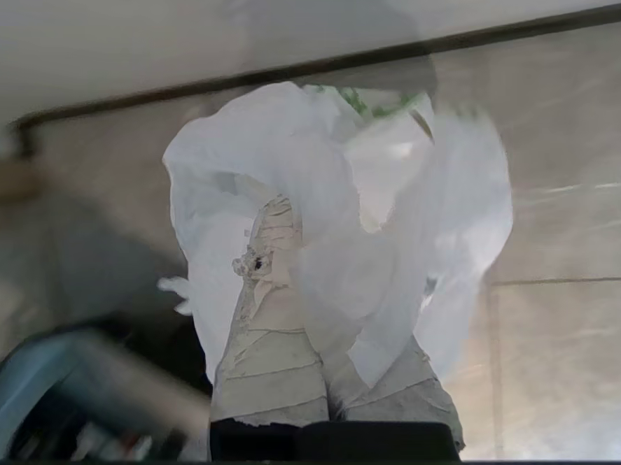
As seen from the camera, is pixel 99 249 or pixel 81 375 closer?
pixel 81 375

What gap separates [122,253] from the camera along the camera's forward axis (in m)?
0.862

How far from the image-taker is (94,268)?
0.878m

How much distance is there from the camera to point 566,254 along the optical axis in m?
0.723

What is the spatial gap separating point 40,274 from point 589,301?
1.007 metres

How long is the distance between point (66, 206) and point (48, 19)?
1.782ft

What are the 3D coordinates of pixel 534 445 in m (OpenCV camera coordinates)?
(0.362, 0.348, 0.768)

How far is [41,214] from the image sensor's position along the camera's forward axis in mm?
884

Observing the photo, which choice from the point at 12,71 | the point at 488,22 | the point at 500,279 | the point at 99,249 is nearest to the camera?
the point at 12,71

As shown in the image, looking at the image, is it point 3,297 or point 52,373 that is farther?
point 3,297

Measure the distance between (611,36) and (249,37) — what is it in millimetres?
515

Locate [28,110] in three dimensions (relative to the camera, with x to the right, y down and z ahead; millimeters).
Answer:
(-497, -215, 751)

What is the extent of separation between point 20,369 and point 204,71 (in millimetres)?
517

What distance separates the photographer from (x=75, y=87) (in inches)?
25.78

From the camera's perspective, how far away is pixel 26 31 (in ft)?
1.412

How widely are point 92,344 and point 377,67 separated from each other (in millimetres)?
602

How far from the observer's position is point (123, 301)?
874 mm

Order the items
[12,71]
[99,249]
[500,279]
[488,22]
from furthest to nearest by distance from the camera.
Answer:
[99,249]
[500,279]
[488,22]
[12,71]

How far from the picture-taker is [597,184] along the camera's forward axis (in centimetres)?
70.3

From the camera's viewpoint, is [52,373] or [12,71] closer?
[12,71]

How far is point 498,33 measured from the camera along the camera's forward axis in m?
0.669

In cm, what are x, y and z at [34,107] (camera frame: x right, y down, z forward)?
(-47.5, -21.6, 73.6)

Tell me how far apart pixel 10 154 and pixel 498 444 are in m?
1.001
